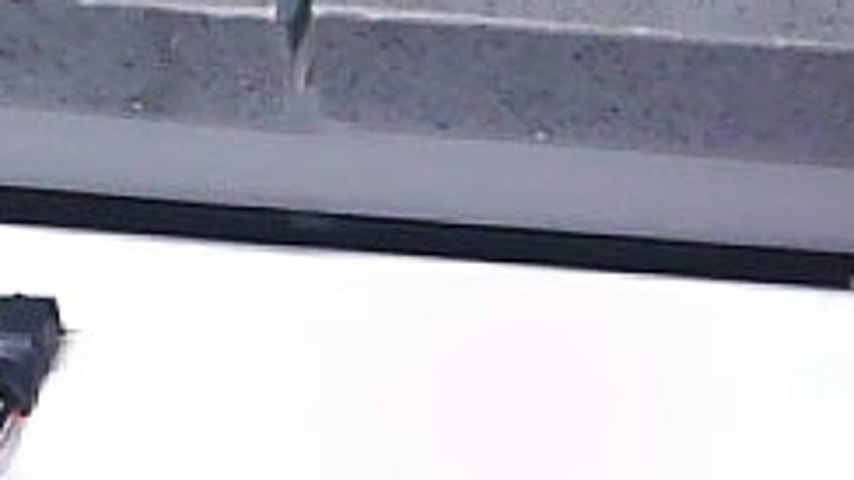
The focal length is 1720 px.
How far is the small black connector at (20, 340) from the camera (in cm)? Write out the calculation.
Actual size ≈ 3.3 cm
Endpoints: (1, 400), (34, 300)
Apparent size = sqrt((34 - 1)^2 + (400 - 300)^2) = 105 px
Depth = focal length * actual size / apparent size = 1720 * 3.3 / 105 = 54.1 cm
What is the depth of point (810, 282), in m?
0.556
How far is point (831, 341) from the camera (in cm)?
53.7
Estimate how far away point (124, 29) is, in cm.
50.3
